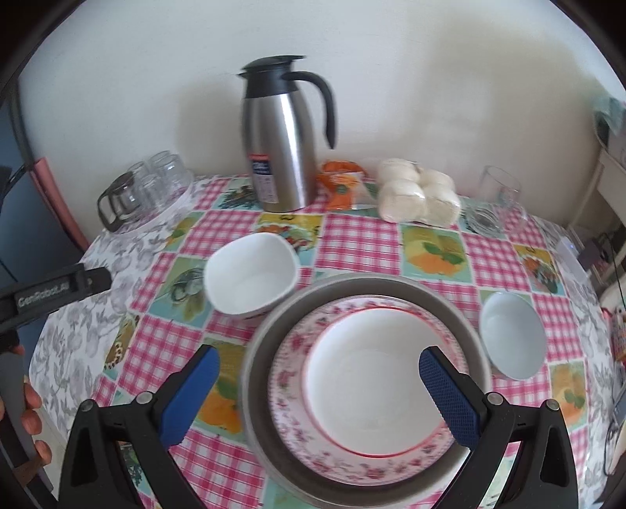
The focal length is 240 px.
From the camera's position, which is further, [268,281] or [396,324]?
[268,281]

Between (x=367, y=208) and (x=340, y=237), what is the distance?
92 millimetres

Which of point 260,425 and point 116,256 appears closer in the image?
point 260,425

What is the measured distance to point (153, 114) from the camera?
1.387 feet

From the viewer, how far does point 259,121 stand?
30.1 centimetres

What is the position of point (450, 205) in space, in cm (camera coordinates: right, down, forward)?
(21.3, -11.3, 33.2)

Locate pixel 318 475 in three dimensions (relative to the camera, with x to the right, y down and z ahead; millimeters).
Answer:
(1, 158, 142)

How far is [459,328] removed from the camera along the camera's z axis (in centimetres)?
20.5

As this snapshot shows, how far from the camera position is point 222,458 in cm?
18.7

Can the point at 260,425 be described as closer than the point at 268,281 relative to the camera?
Yes

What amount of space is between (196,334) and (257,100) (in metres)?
0.343

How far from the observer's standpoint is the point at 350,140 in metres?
0.452

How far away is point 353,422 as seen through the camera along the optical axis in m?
0.190

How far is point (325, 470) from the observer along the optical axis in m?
0.145

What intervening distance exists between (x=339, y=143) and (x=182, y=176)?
0.382 meters

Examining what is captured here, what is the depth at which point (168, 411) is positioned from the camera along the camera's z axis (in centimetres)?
6.0

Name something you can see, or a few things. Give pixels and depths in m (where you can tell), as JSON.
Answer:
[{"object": "floral plate", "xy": [297, 392]}, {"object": "round bowl", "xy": [513, 341], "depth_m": 0.219}]

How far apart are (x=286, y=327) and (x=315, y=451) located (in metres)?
0.120
